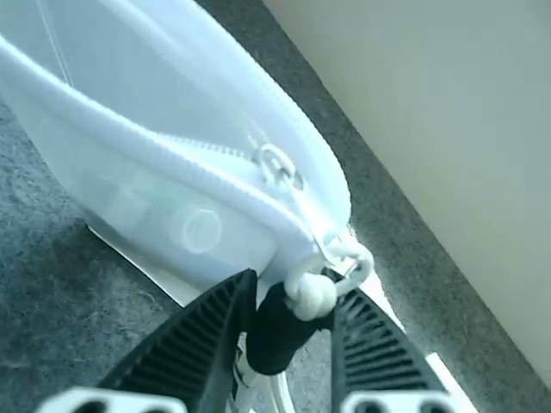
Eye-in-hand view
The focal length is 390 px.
* **pixel (415, 230) depth estimate (centimeters):** 44
* **pixel (315, 107) or pixel (269, 183) farther away:** pixel (315, 107)
* **distance from camera to pixel (523, 92) (centimeters):** 34
* **pixel (58, 189) z-depth (centimeters):** 27
* **pixel (325, 33) behind pixel (397, 383) (depth) (centimeters):** 38
* **measured distance pixel (315, 107) to pixel (523, 92) (centimeters):** 21
